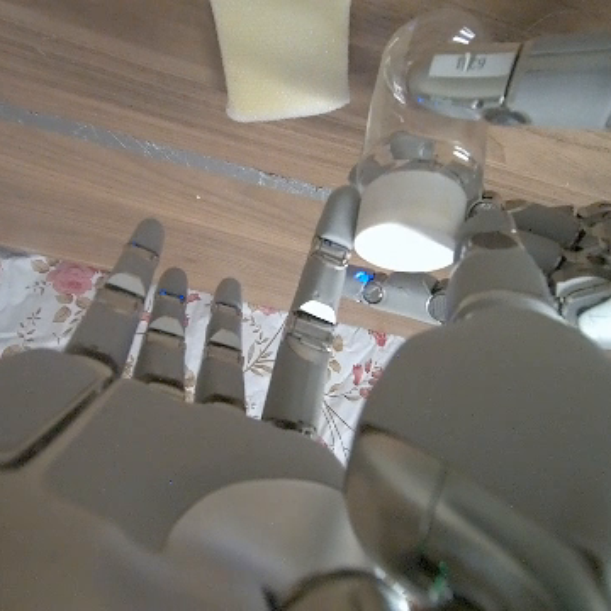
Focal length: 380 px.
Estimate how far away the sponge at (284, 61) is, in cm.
21.8
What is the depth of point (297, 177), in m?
0.324
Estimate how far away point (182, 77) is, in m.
0.255
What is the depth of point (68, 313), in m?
0.532
